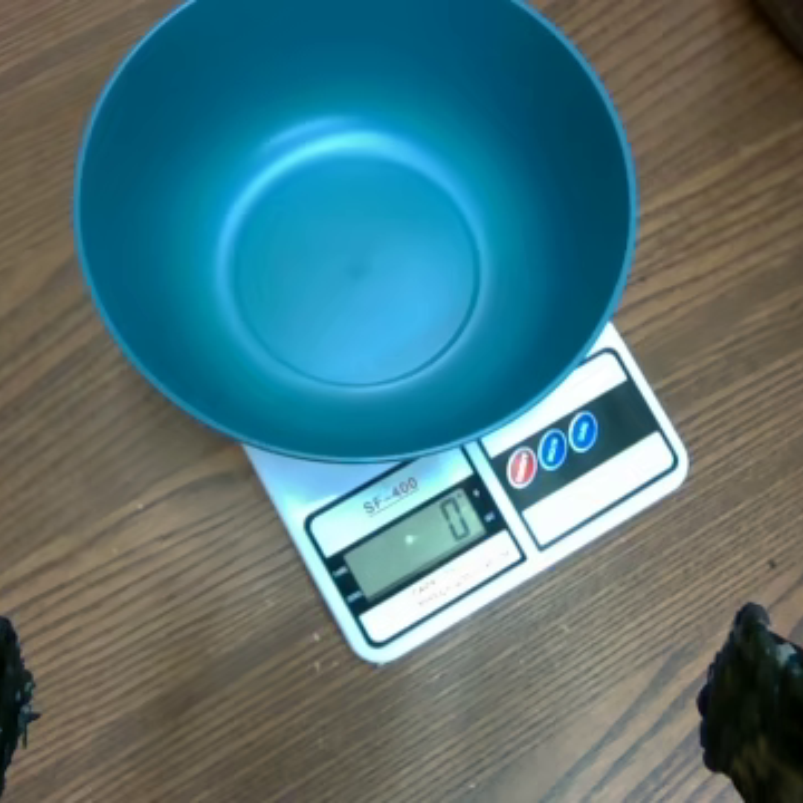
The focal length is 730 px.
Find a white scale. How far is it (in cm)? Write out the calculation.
Pixel: (424, 534)
Endpoints: (306, 562), (645, 382)
Size in the image = √((645 − 306)² + (562 − 382)²) = 384 px
True size ≈ 15.1 cm
Distance = focal length × true size ÷ size in the image = 730 × 15.1 ÷ 384 = 28.7 cm
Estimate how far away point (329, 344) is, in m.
0.280
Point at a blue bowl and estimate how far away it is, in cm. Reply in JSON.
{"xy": [355, 181], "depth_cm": 29.2}
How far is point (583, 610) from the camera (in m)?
0.288
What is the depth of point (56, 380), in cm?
30.4
